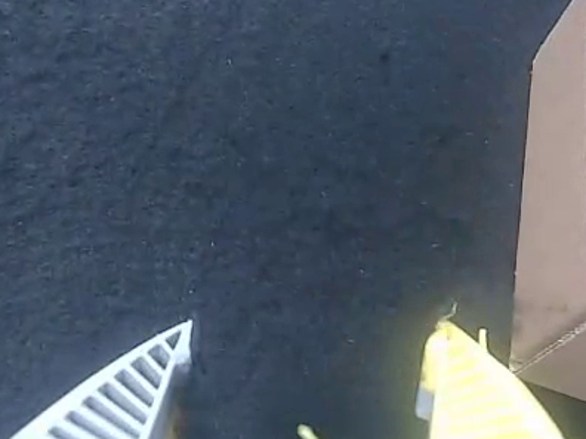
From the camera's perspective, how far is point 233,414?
0.189 m

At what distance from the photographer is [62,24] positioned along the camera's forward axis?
0.806ft

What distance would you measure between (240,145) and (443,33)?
110mm

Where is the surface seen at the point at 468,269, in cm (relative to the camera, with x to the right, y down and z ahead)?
(5.9, 1.7, 23.0)

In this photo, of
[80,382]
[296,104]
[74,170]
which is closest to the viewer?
[80,382]

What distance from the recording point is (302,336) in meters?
0.205

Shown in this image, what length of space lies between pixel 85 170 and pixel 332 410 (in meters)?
0.109

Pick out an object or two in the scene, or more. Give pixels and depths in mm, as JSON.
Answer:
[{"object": "box", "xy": [558, 178], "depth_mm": 218}]

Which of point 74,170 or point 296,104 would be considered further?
point 296,104

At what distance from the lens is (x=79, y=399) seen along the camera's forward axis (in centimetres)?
10.3

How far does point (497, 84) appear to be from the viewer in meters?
0.277

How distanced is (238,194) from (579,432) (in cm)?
12.9

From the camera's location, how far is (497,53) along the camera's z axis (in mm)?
287

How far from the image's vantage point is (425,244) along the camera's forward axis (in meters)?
0.231

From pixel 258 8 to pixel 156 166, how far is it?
3.51 inches

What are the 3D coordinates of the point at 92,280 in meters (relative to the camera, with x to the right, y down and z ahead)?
(-0.060, 0.018, 0.199)

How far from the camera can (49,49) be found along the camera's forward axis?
0.239 m
